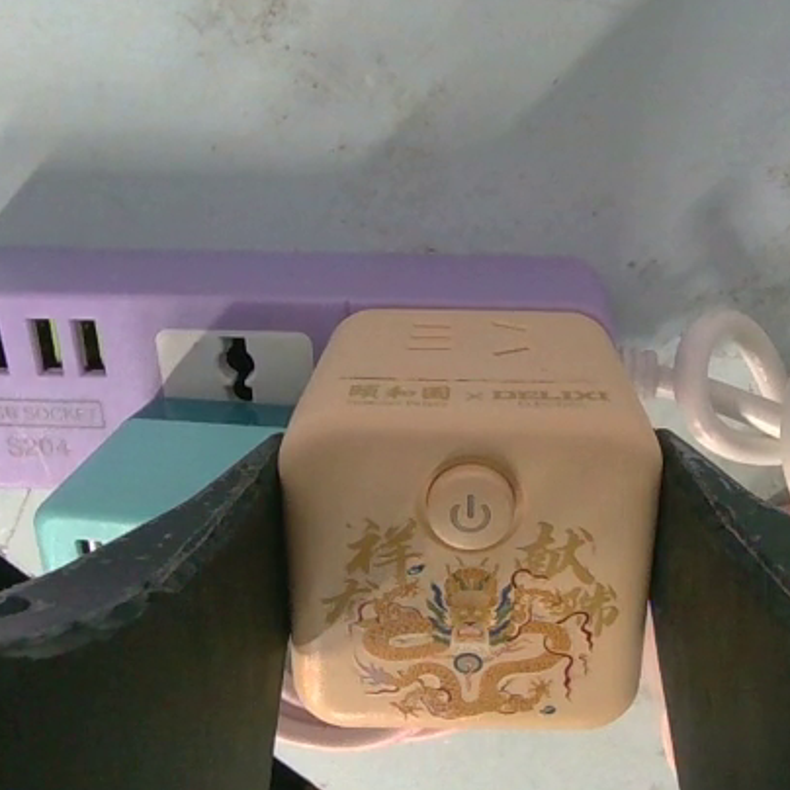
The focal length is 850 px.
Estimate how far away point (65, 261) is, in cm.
19.4
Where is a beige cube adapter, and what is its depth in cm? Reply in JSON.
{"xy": [470, 442], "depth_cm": 11.7}
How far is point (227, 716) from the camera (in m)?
0.104
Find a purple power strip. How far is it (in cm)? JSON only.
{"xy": [8, 419], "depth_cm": 18.6}
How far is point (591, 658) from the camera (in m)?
0.125
